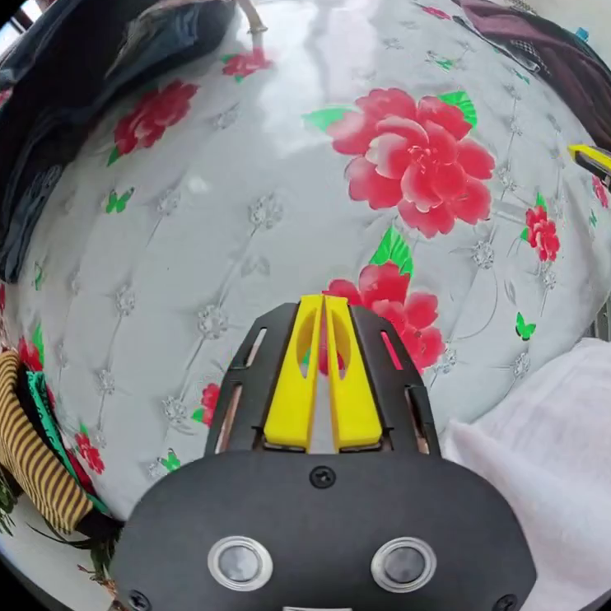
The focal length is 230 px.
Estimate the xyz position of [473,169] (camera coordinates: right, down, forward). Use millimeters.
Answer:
(195, -161, 198)

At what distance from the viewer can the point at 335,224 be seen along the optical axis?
21.3 centimetres

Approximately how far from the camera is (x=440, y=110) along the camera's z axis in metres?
0.196

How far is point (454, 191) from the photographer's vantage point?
20.2cm

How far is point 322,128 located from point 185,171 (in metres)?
0.164

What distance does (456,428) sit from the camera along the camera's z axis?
0.207 metres

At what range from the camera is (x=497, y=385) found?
204mm

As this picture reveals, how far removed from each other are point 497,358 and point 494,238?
140 millimetres

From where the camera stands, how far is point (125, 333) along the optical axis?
0.237m

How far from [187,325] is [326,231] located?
0.566ft

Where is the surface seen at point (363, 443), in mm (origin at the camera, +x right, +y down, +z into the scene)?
(16, 41, 61)

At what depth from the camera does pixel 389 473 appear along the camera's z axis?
4.6 centimetres

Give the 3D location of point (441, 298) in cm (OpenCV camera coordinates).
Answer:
(13.8, -0.6, 20.9)

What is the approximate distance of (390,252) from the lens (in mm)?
211

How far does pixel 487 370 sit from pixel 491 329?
0.047m

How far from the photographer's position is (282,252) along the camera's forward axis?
0.218 m

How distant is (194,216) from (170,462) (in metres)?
0.303

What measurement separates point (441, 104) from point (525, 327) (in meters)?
0.309
